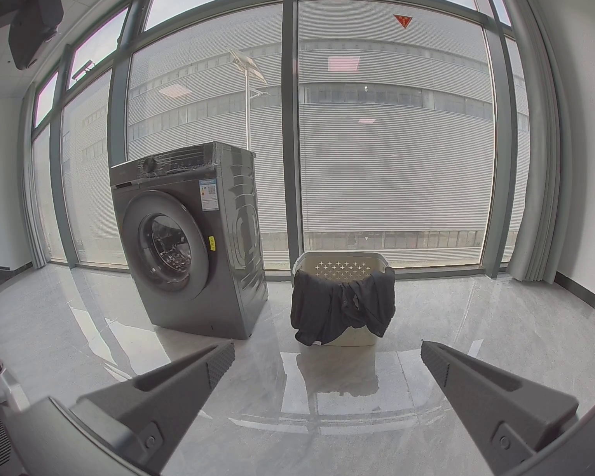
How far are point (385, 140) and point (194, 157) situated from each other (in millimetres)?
1062

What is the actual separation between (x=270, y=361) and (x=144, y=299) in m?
0.712

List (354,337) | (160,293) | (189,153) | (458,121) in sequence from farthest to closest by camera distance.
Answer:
(458,121) → (160,293) → (354,337) → (189,153)

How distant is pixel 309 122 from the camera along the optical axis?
1146mm

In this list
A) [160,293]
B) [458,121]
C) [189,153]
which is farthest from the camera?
[458,121]

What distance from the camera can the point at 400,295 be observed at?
3.617ft

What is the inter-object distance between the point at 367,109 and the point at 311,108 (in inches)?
13.57

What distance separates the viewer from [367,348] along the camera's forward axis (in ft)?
2.485

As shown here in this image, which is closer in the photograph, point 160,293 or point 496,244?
point 160,293

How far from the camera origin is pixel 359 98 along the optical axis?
1053 millimetres

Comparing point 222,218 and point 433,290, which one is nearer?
point 222,218

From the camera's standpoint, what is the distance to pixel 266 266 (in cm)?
146.9

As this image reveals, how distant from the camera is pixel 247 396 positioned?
59.2 cm

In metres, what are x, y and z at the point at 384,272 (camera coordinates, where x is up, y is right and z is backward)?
(-0.121, 0.297, -0.650)

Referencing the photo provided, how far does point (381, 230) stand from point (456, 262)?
0.698 m

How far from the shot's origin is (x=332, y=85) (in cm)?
105.1

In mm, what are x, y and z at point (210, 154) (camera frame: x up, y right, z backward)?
(278, -293, -628)

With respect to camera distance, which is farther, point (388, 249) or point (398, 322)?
point (388, 249)

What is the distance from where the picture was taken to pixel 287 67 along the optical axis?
0.936 metres

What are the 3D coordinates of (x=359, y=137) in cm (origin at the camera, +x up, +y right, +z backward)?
(62.5, 36.8, -112.9)

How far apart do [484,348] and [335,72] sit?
1.690 metres

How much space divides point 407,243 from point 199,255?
4.147ft

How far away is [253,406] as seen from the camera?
55.1 centimetres
